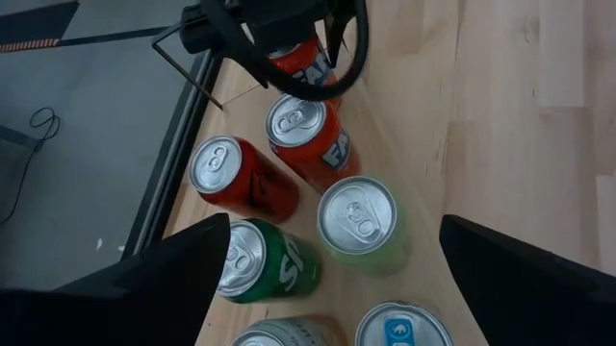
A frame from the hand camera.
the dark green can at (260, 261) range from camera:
8.9 in.
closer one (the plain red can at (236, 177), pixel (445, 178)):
The plain red can at (236, 177).
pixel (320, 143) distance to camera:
10.1 in.
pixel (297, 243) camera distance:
11.0 in.
